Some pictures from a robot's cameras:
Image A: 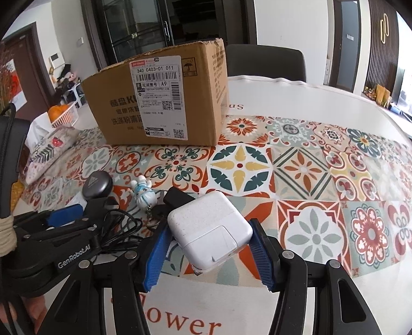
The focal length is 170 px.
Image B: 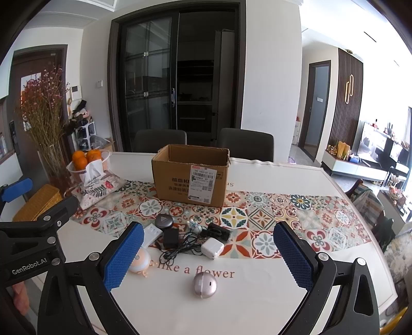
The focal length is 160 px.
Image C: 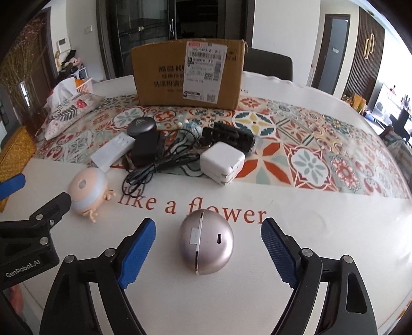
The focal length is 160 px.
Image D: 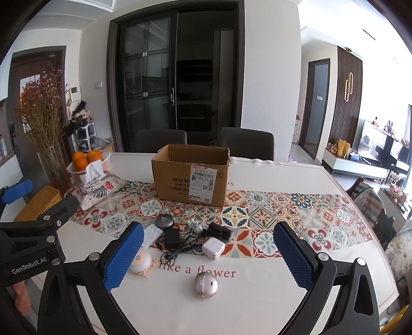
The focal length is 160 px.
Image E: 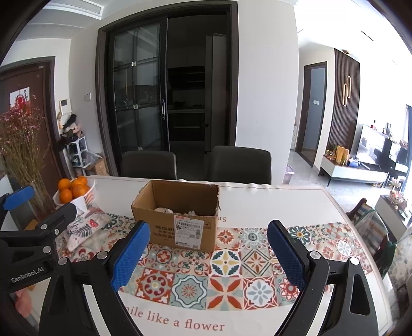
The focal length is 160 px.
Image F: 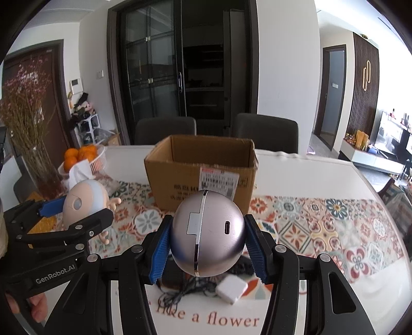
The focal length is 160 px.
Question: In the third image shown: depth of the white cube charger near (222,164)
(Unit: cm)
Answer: approx. 18.2 cm

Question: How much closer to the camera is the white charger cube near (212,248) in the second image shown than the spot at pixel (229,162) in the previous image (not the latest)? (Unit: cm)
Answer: 59.2 cm

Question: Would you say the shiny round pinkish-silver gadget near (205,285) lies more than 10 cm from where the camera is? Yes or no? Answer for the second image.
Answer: yes

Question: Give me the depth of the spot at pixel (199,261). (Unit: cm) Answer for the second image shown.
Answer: approx. 35.2 cm

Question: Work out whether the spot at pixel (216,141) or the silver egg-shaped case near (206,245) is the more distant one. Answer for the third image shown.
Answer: the spot at pixel (216,141)

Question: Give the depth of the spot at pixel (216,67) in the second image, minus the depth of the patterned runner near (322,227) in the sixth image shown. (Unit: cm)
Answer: 113.9 cm

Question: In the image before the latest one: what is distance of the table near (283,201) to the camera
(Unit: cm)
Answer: approx. 65.8 cm

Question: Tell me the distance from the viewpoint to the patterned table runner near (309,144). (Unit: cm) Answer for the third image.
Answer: approx. 26.0 cm

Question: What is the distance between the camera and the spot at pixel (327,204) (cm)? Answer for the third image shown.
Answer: approx. 18.0 cm

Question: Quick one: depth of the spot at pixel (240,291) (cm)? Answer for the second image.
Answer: approx. 28.2 cm

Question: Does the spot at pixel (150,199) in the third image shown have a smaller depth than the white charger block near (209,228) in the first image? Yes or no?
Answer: no

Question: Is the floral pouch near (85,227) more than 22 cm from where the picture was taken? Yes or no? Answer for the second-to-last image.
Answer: yes

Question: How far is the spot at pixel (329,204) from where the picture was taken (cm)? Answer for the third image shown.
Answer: approx. 17.9 cm

